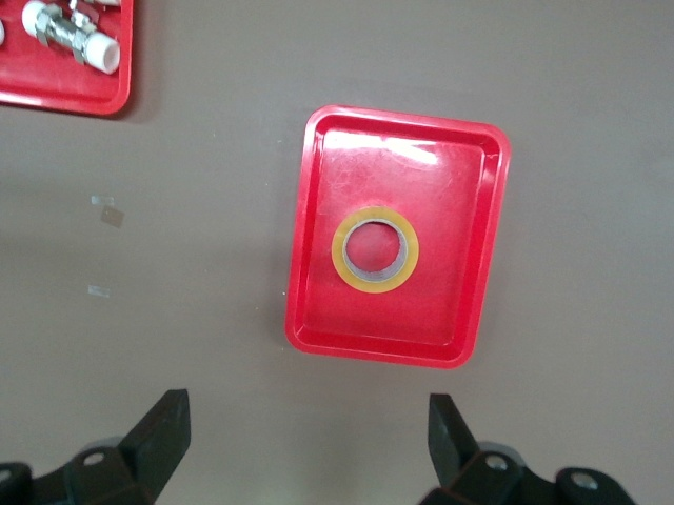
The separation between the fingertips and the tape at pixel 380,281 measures 40.0 centimetres.
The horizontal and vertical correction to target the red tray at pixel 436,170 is 14.5 centimetres to the right and 12.6 centimetres up.
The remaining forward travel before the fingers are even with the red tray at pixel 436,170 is 40.3 centimetres.
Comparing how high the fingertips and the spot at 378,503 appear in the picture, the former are higher.
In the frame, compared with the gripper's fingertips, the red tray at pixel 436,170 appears higher.
